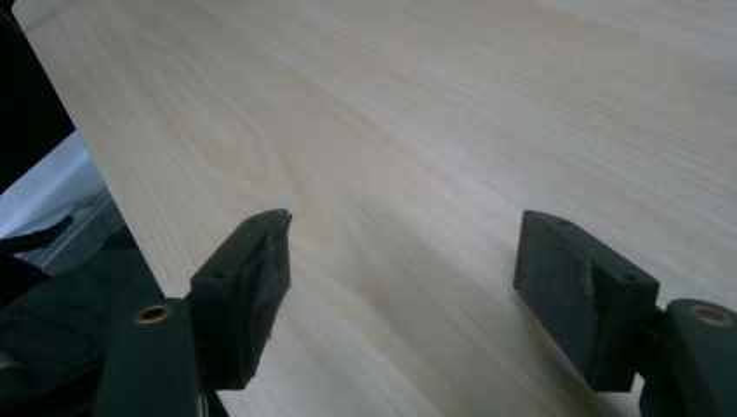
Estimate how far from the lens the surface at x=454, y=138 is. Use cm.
14.2 centimeters.

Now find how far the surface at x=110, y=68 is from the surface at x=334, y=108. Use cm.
18.0 centimeters.

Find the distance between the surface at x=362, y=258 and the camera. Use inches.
5.3 inches.

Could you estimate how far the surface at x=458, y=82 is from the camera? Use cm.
15.2 centimeters.

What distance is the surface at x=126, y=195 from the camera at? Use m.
0.190 meters.

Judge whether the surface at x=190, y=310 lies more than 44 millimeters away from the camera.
Yep.

